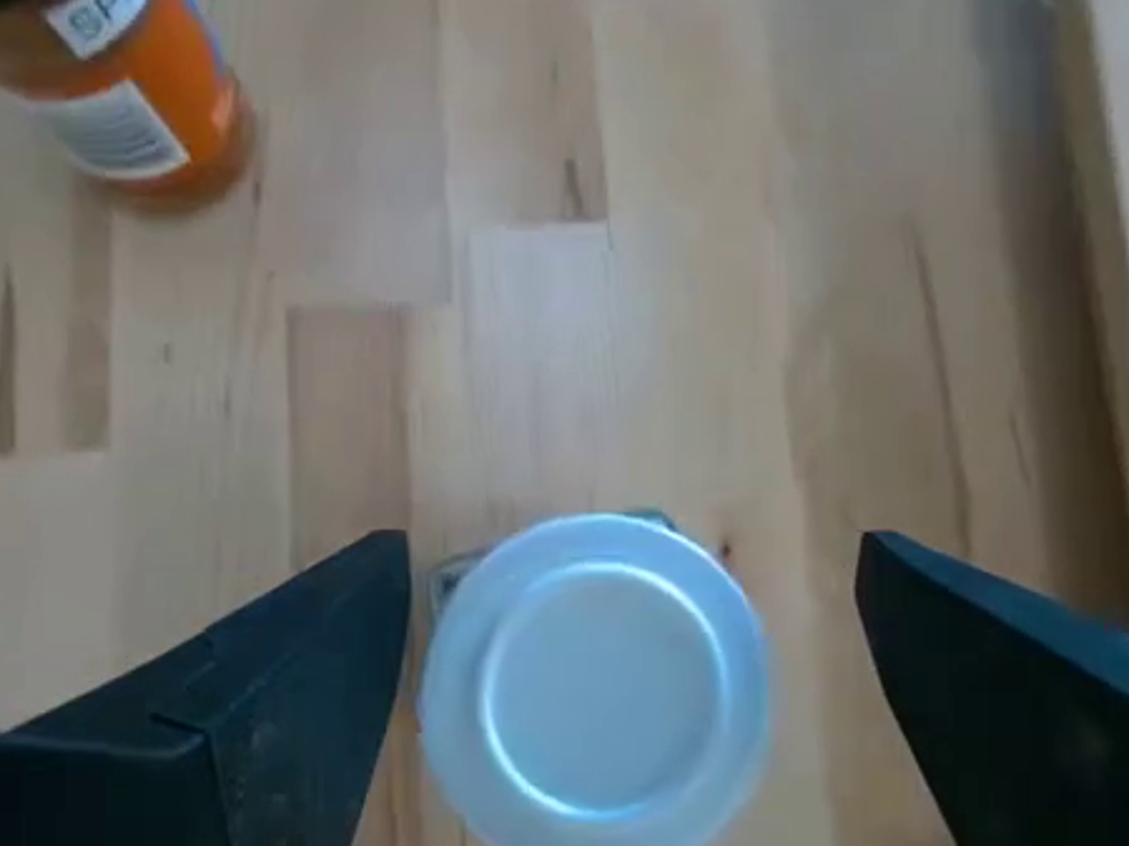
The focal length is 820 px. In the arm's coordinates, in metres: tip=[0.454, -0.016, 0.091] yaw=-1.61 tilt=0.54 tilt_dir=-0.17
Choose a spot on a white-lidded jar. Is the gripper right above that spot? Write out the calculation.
White-lidded jar: at (593, 689)
Going straight down, the gripper lands at: (639, 564)
Gap right in the image ~ -0.007 m
Gap up in the image ~ -0.015 m
Image right, in the arm's axes = (cos(yaw), sin(yaw)) = (cos(-1.61), sin(-1.61)) = (-0.039, -0.999)
Image up, in the arm's axes = (-sin(yaw), cos(yaw)) = (0.999, -0.039)
Move = gap right * image right + gap up * image up = -0.007 * (-0.039, -0.999) + (-0.015) * (0.999, -0.039) = (-0.015, 0.008) m
Target = tip + move = (0.454, -0.016) + (-0.015, 0.008) = (0.439, -0.008) m
Length of the move = sqrt((-0.015)**2 + 0.008**2) = 0.017 m
Lined up (within 0.02 m)? 0.017 < 0.02, so yes
